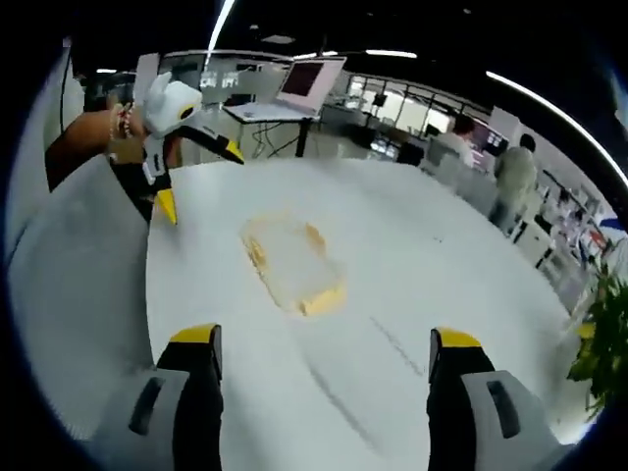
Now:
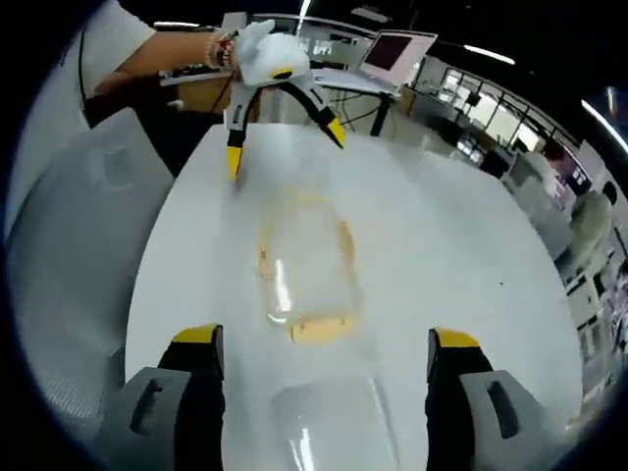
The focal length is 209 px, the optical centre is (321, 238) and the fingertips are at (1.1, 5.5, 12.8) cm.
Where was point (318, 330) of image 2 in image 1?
[320, 301]
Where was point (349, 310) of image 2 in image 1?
[337, 285]
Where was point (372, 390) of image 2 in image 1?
[383, 339]
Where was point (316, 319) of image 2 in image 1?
[316, 296]
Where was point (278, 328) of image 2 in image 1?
[291, 309]
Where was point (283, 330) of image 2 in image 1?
[293, 309]
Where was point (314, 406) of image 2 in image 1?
[338, 367]
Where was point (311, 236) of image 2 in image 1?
[286, 241]
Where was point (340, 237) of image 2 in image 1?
[309, 237]
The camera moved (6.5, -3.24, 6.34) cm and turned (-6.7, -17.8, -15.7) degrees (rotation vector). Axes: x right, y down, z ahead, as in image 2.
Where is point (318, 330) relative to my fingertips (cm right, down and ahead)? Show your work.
Match in image 1: (320, 301)
Lens distortion: small
With the camera's turn undone = (320, 301) rotated by (6.7, 17.8, 15.7) degrees = (371, 283)
Disparity in x = 371 - 318 = 53 px
Pixels from centre = 371 - 321 = 50 px
Depth = (focal length * move right - pixels from centre * move ahead) / disparity = (209 * 6.5 - 50 * 6.34) / 53 = (1358.5 - 317) / 53 = 1041.5 / 53 = 19.7 cm
Right of the camera: about -0.3 cm
Down from the camera: about 9.2 cm
From the fingertips = (right, down, depth) - fingertips = (-0.3, 9.2, 19.7) - (1.1, 5.5, 12.8) = (-1.4, 3.7, 6.9) cm
Between the fingers? no
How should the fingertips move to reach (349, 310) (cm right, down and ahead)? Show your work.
Match in image 1: (337, 285)
Lens distortion: small
With the camera's turn undone = (337, 285) rotated by (6.7, 17.8, 15.7) degrees = (393, 274)
Disparity in x = 393 - 349 = 44 px
Pixels from centre = 393 - 321 = 72 px
Depth = (focal length * move right - pixels from centre * move ahead) / disparity = (209 * 6.5 - 72 * 6.34) / 44 = (1358.5 - 456.48) / 44 = 902.02 / 44 = 20.5 cm
Right of the camera: about 2.9 cm
Down from the camera: about 7.4 cm
From the fingertips = (right, down, depth) - fingertips = (2.9, 7.4, 20.5) - (1.1, 5.5, 12.8) = (1.8, 1.9, 7.7) cm
Between the fingers? no
